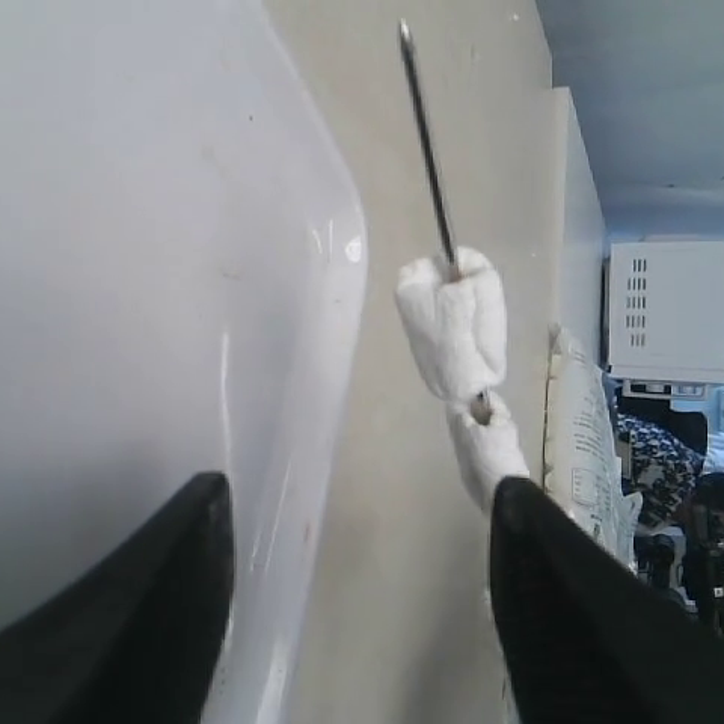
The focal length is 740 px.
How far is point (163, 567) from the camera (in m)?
0.09
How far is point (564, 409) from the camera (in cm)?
83.3
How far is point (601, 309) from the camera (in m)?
1.59
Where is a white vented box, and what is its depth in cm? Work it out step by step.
Location: (670, 287)
Edge pixels: (671, 242), (671, 382)
Size in the image = 382 - 242 = 140 px
Physical size ≈ 29.0 cm
Depth = focal length × physical size / size in the image = 740 × 29.0 / 140 = 153.3 cm
